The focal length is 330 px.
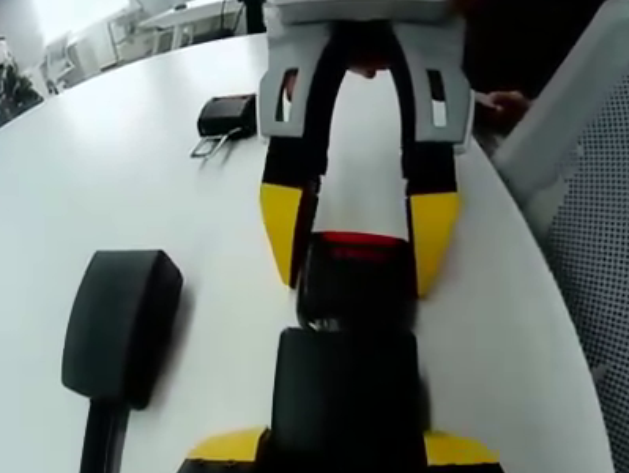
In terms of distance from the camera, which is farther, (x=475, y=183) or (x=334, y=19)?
(x=475, y=183)

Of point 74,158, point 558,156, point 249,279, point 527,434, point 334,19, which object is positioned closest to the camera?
point 527,434

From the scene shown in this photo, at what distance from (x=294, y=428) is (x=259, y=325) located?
0.218 ft

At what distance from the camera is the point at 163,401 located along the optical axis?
0.416 ft

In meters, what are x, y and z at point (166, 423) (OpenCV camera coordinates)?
(-0.067, 0.080, 0.120)

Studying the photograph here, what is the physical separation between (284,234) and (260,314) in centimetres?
4.0

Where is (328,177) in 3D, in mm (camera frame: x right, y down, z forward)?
(9, -40, 222)

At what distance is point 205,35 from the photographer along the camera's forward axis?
6.366 feet

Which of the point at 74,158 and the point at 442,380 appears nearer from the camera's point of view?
the point at 442,380

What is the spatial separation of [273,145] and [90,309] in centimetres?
11.5

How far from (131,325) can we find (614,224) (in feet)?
0.87

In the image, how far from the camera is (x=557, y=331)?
0.446 feet

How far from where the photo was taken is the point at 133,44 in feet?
11.02

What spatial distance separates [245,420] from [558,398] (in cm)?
14.5

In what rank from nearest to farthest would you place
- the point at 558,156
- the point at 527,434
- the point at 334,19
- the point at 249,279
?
the point at 527,434 → the point at 334,19 → the point at 249,279 → the point at 558,156

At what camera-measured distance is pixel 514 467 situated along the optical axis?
9.6 centimetres

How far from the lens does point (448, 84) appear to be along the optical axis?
0.423 ft

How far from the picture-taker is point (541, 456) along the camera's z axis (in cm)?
9.6

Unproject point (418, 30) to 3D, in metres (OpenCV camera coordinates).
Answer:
(0.045, -0.096, 0.128)

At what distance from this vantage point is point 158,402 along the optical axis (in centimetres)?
12.6

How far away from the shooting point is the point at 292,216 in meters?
0.15

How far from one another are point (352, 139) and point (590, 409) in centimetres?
24.2
